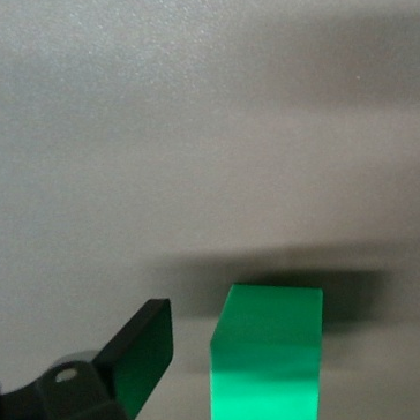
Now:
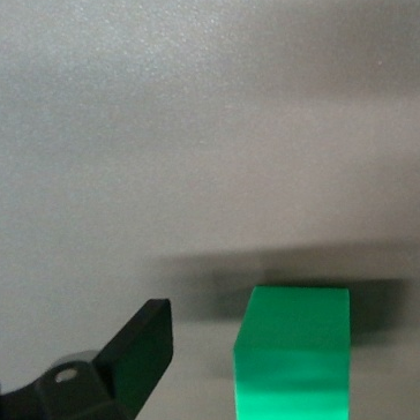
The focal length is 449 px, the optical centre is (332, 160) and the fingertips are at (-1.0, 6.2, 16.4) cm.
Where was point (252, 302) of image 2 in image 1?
[229, 300]
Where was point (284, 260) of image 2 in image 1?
[262, 259]
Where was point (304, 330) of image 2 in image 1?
[280, 326]
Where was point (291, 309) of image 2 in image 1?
[267, 306]
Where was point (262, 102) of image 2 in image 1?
[246, 109]
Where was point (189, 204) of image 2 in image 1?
[173, 204]
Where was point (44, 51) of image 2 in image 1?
[37, 52]
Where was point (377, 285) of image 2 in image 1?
[349, 285]
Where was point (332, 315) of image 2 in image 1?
[305, 313]
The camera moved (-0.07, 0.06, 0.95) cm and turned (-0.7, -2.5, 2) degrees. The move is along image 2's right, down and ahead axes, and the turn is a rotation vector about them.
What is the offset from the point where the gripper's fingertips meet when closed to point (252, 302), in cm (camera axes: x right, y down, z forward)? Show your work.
Same point in image 1: (229, 300)
Lens distortion: small
Without the rotation = (229, 300) rotated by (0.7, 2.5, -2) degrees = (255, 296)
Parallax in y = 296 - 302 = -6 px, too small to triangulate
Depth ≈ 15.2 cm
Right of the camera = (x - centre x) × depth / focal length = (252 - 332) × 15.2 / 449 = -2.7 cm
Down from the camera = (y - centre y) × depth / focal length = (302 - 160) × 15.2 / 449 = 4.8 cm
Offset = (right, down, depth) - fingertips = (-2.7, 4.8, 15.2) - (-1.0, 6.2, 16.4) = (-1.7, -1.4, -1.2) cm
If I closed now, would that point be between the fingertips? maybe
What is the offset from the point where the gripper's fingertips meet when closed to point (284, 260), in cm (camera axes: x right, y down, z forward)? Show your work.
Same point in image 1: (262, 259)
Lens distortion: small
Without the rotation = (262, 259) rotated by (0.7, 2.5, -2) degrees = (285, 255)
Parallax in y = 255 - 260 = -5 px, too small to triangulate
Depth ≈ 16.0 cm
Right of the camera = (x - centre x) × depth / focal length = (284 - 332) × 16.0 / 449 = -1.7 cm
Down from the camera = (y - centre y) × depth / focal length = (260 - 160) × 16.0 / 449 = 3.6 cm
Offset = (right, down, depth) - fingertips = (-1.7, 3.6, 16.0) - (-1.0, 6.2, 16.4) = (-0.7, -2.6, -0.4) cm
If I closed now, would that point be between the fingertips? no
